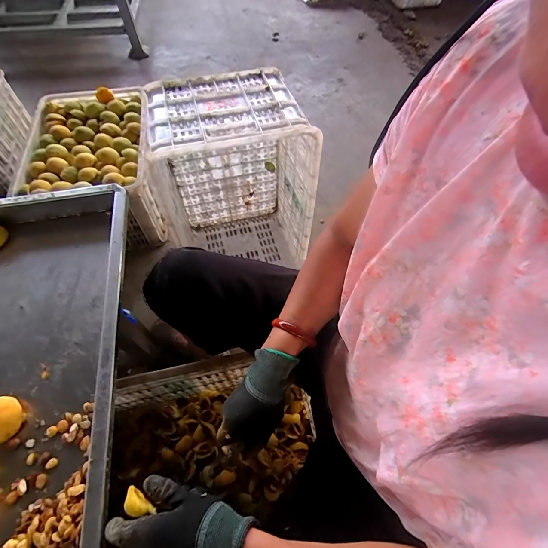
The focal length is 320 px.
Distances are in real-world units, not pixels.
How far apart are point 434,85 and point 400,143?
0.044 metres

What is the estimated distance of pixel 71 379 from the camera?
493mm

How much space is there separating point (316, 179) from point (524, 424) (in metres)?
0.625

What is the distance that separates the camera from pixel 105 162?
3.227ft

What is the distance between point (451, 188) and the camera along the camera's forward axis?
21.8cm

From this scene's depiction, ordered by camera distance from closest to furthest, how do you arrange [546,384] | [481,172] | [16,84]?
[546,384]
[481,172]
[16,84]

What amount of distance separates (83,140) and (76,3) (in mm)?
1312

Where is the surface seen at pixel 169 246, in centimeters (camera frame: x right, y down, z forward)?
(-35.9, -9.4, 110.0)

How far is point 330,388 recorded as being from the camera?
0.437 meters

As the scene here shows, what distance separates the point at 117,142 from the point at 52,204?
430 millimetres

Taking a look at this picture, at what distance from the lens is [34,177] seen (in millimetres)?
937

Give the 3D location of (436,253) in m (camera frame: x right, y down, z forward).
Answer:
(0.128, -0.016, 0.249)

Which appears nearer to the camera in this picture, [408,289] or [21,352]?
[408,289]

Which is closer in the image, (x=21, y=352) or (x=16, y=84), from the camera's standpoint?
(x=21, y=352)

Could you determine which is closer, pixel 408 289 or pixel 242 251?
pixel 408 289

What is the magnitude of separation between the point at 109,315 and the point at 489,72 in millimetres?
515

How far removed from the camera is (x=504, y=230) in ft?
0.606

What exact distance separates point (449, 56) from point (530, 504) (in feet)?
0.964

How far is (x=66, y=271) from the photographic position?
1.942ft

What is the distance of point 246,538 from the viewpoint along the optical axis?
0.960ft

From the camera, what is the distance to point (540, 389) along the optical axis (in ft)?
0.562

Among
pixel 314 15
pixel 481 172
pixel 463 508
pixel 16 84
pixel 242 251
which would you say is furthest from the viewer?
pixel 314 15

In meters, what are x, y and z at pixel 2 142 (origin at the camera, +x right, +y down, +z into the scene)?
(-0.920, -0.445, 1.090)
